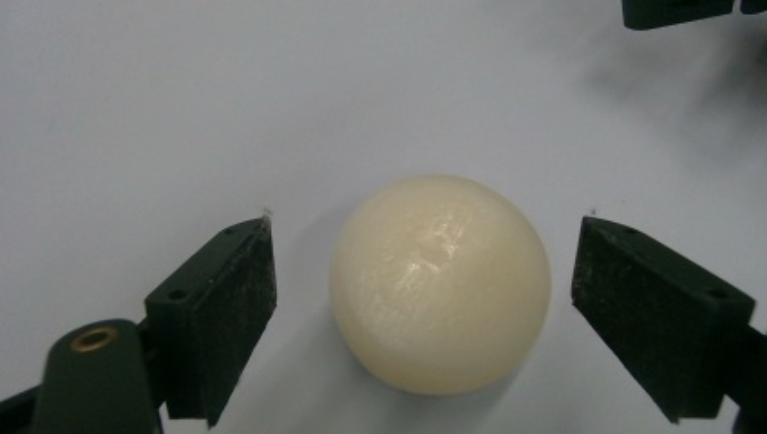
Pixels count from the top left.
Operator: Can the hand, opened 0.1 m, get around the smooth cream ball at (440, 281)?
Robot: Yes.
